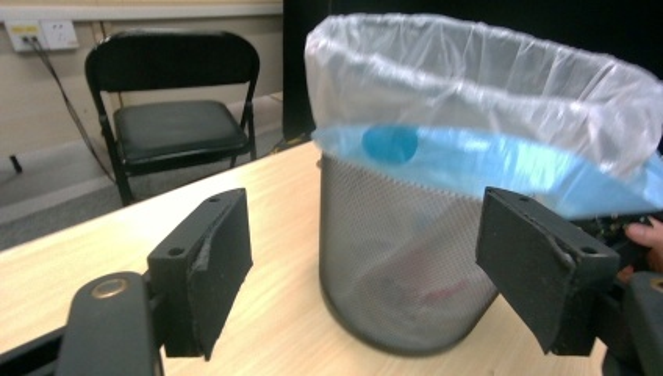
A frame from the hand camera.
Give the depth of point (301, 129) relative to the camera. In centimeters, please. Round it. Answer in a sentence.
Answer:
It's 182 cm away.
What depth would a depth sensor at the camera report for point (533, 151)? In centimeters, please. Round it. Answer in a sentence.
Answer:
The camera is 15 cm from point (533, 151).
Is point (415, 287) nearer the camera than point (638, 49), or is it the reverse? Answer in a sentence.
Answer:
Point (415, 287) is closer to the camera.
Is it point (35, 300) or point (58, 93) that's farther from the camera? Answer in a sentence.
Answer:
That would be point (58, 93).
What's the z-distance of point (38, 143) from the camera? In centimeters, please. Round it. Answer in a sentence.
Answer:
I'd say 126 cm.
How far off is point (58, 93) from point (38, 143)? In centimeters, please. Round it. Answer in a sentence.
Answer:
I'd say 21 cm.
